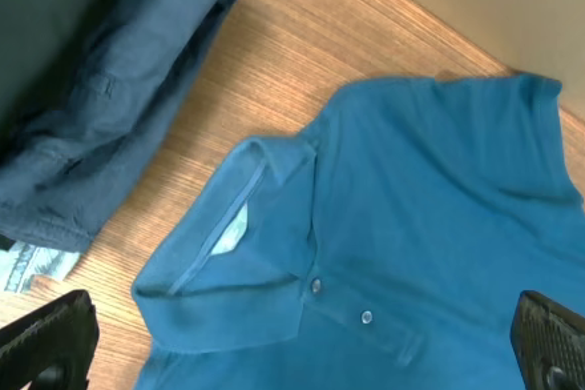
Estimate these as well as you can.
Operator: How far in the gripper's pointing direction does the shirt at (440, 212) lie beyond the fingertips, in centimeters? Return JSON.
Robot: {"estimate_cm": 29.5}
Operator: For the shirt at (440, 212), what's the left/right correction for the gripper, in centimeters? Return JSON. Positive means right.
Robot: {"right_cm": 13.4}
